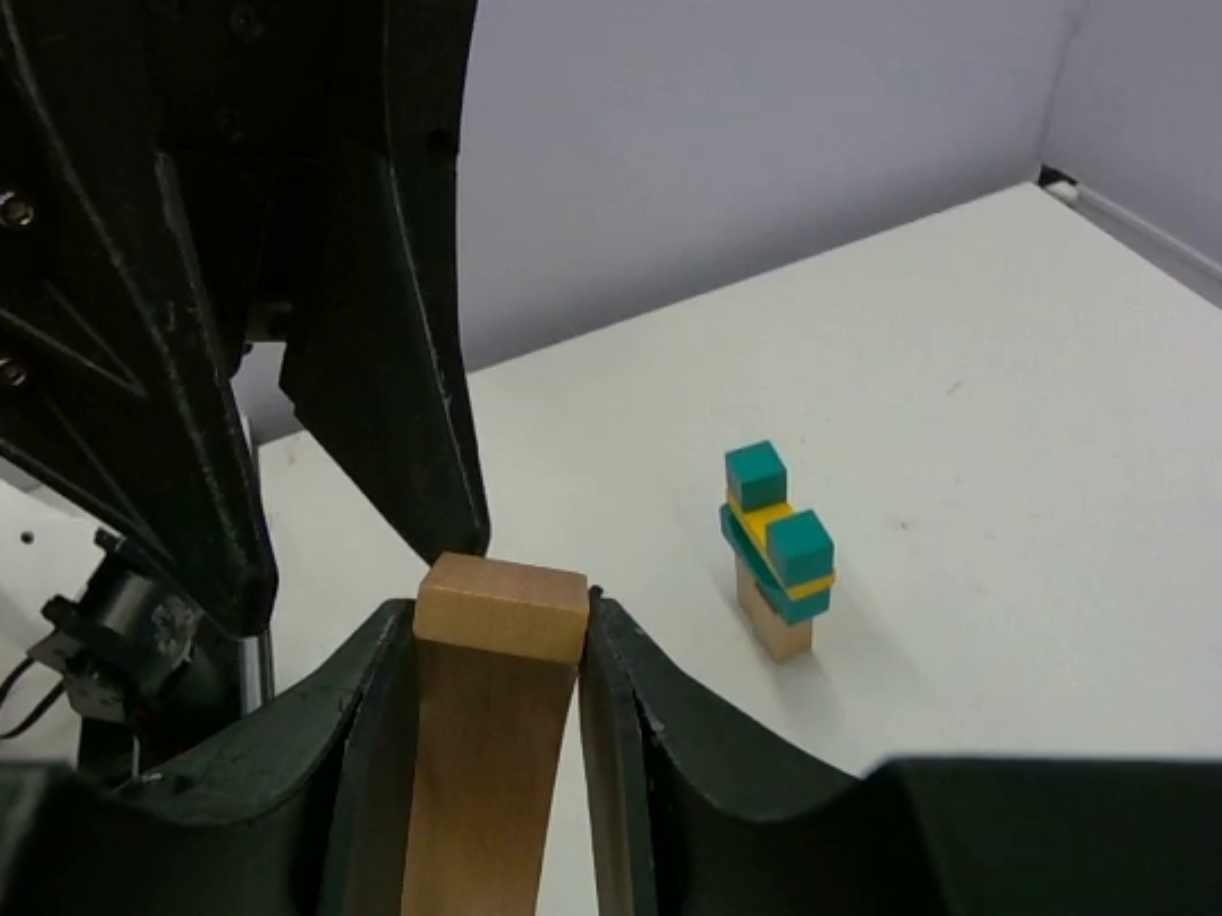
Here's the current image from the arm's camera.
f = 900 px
the small teal block at (756, 465) est. width ... 1.2 in.
